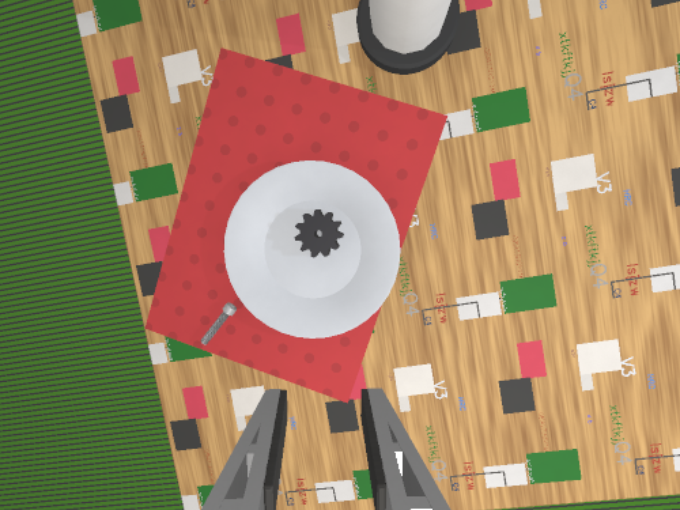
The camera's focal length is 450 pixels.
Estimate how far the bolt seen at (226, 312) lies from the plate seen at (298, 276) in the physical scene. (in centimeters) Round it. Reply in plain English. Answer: The plate seen at (298, 276) and the bolt seen at (226, 312) are 8 cm apart.
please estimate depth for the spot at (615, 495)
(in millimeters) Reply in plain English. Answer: The distance between the lens and the spot at (615, 495) is 437 mm.
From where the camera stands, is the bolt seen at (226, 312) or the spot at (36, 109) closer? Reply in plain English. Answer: Checking the bolt seen at (226, 312) against the spot at (36, 109), the one with less depth is the bolt seen at (226, 312).
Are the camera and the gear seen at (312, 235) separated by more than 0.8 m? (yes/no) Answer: no
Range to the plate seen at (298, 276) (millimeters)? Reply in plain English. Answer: The plate seen at (298, 276) has a depth from the camera of 442 mm.
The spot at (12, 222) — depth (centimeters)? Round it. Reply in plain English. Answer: The spot at (12, 222) has a depth from the camera of 112 cm.
